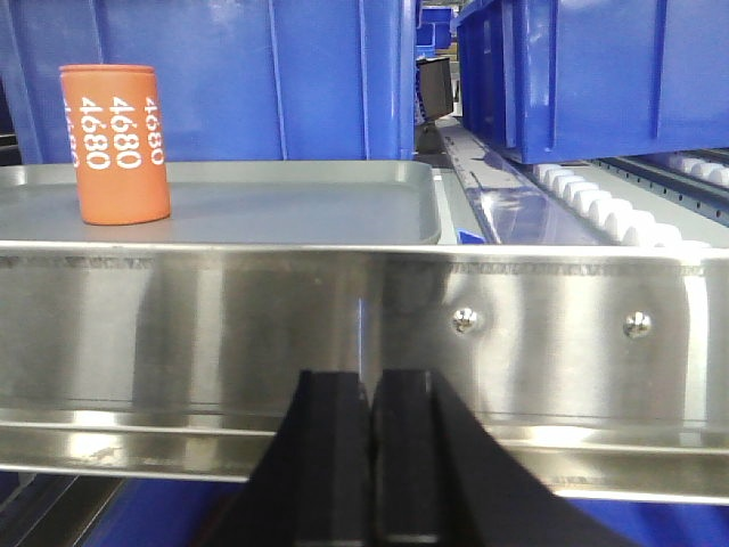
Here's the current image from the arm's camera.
<question>Length of the orange capacitor at pixel (114, 141)?
[A] 0.082 meters
[B] 0.120 meters
[C] 0.176 meters
[D] 0.056 meters</question>
<answer>A</answer>
